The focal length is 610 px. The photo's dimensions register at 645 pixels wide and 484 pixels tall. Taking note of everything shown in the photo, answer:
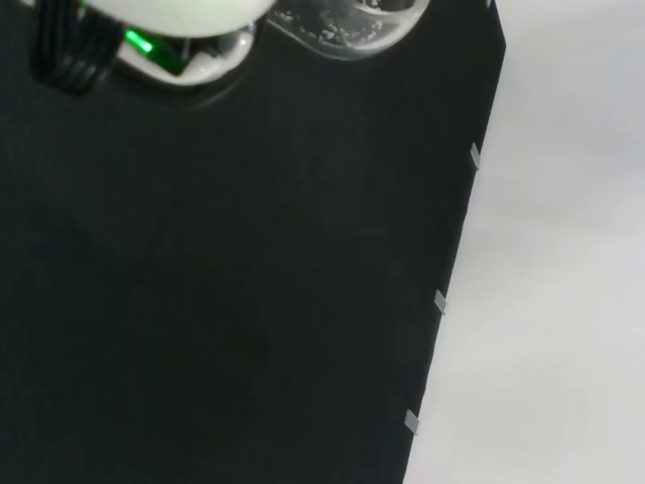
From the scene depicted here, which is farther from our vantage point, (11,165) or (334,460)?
(334,460)

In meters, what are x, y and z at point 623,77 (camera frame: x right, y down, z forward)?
(0.418, -0.233, 0.872)

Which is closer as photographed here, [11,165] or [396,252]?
[11,165]

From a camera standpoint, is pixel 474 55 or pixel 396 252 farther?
pixel 474 55

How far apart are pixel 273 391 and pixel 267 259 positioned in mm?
110

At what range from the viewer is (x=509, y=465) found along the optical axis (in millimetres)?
680

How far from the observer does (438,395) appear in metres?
0.78

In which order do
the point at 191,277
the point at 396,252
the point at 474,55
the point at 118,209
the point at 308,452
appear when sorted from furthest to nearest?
the point at 474,55
the point at 396,252
the point at 308,452
the point at 191,277
the point at 118,209

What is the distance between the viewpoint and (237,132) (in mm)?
458

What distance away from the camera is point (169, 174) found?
1.313 feet

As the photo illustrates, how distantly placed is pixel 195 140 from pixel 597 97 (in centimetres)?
67.3

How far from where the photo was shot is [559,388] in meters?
0.69

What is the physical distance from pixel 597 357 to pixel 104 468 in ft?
1.76

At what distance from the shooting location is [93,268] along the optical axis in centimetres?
35.3

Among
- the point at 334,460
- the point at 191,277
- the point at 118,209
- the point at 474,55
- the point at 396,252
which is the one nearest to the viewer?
the point at 118,209

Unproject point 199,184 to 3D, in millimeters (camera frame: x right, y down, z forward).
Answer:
(-87, -41, 425)

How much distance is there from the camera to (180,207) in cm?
41.0

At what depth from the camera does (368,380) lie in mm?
655

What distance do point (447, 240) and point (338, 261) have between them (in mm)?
301

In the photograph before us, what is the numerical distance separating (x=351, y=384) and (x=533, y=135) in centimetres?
50.4

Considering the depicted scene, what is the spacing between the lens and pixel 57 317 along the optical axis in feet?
1.10

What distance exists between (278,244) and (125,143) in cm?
17.2

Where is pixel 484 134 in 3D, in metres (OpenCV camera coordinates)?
(0.250, -0.171, 0.972)
